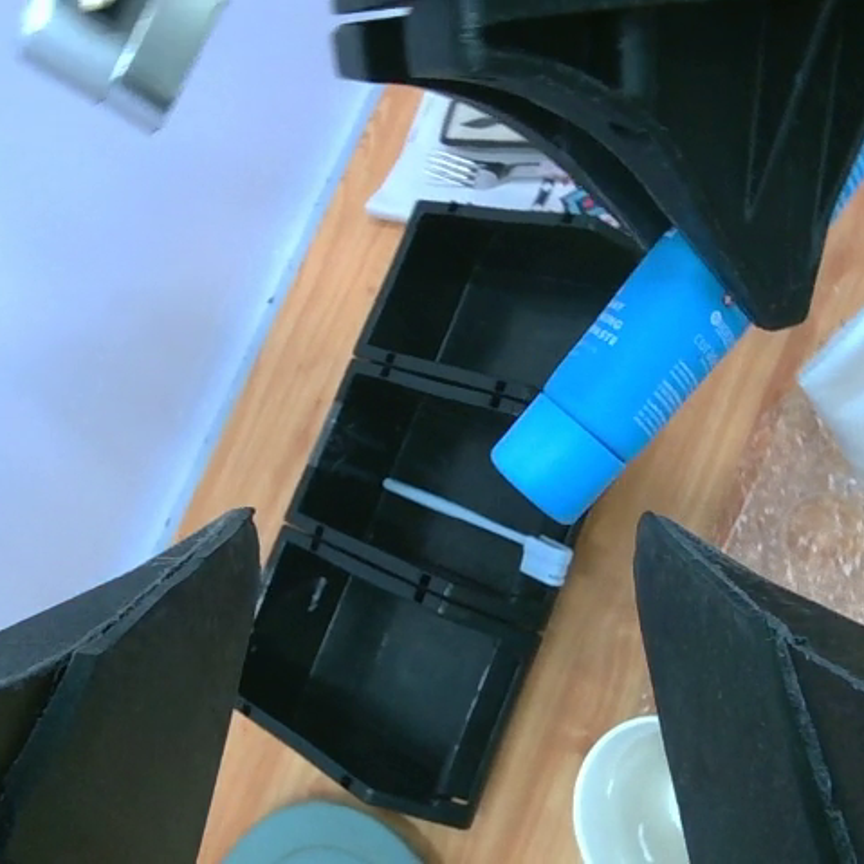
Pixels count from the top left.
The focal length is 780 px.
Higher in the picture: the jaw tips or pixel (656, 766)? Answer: the jaw tips
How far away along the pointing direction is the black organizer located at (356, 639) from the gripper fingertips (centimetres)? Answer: about 15.8 centimeters
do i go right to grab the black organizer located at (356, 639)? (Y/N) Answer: N
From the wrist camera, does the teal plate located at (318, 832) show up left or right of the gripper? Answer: left
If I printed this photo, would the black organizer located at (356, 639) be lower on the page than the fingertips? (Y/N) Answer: Y
